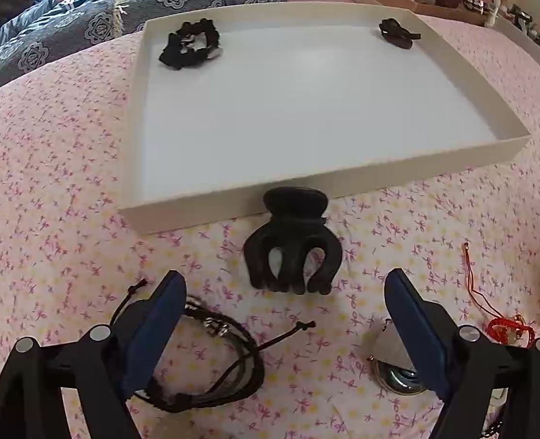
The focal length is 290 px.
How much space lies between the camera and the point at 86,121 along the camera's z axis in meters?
0.213

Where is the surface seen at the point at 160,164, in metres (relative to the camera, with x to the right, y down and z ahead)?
(-0.075, -0.037, 0.189)

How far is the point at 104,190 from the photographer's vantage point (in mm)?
180

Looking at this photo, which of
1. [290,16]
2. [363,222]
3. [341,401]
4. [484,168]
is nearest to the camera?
[341,401]

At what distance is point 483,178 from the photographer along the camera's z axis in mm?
194

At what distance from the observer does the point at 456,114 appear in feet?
0.745

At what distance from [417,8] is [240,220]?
1.837 feet

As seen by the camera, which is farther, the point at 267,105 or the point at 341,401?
the point at 267,105

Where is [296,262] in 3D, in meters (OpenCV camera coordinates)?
(0.013, 0.021, 0.138)

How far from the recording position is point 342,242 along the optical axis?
0.168 meters

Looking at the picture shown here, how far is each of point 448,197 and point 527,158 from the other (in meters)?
0.141

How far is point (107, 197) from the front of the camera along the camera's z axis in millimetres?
178

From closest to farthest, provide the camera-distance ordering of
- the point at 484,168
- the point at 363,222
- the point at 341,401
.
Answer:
the point at 341,401 < the point at 363,222 < the point at 484,168

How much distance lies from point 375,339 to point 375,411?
1.61 inches

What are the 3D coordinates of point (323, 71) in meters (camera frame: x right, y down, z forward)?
(0.049, -0.136, 0.243)

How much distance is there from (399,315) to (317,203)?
2.48 inches

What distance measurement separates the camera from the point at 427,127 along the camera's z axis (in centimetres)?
21.5

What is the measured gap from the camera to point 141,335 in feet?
0.258

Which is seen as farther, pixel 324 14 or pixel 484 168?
pixel 324 14

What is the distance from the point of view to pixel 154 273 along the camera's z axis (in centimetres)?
15.6

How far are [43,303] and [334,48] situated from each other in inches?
13.35

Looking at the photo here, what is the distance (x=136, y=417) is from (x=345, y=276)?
0.140 meters
